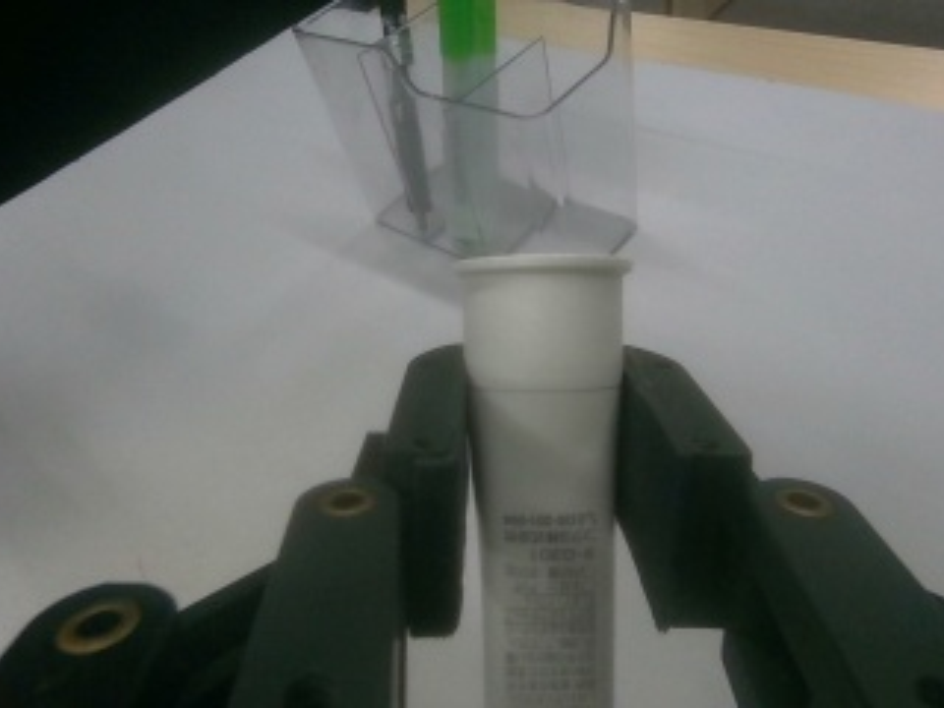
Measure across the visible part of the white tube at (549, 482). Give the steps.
True size ≈ 1.7 cm
Edge pixels: (476, 482), (612, 482)
Size in the image = 612 - 476 = 136 px
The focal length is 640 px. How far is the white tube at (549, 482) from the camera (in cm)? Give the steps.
Distance from the camera = focal length * true size / size in the image = 640 * 1.7 / 136 = 8.0 cm
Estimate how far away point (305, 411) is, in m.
0.26
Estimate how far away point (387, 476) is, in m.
0.07
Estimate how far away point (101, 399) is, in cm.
29.3
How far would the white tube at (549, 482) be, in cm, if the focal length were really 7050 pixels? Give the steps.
Distance from the camera = focal length * true size / size in the image = 7050 * 1.7 / 136 = 88.1 cm
